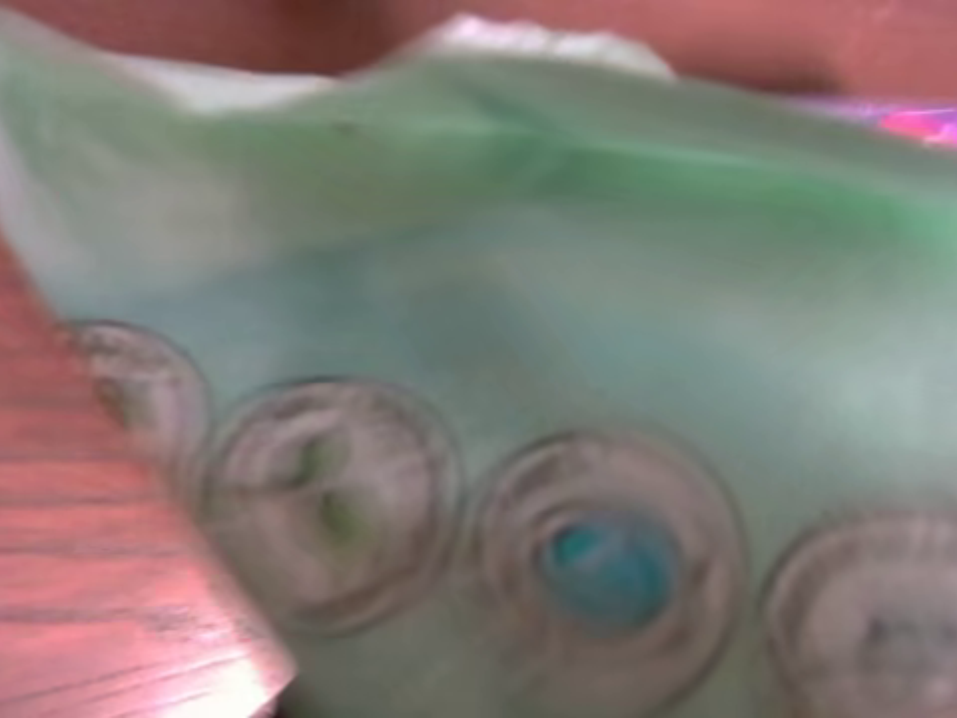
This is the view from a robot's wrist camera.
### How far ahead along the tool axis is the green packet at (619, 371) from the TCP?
The green packet at (619, 371) is 4.3 in ahead.

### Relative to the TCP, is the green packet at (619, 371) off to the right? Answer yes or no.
yes

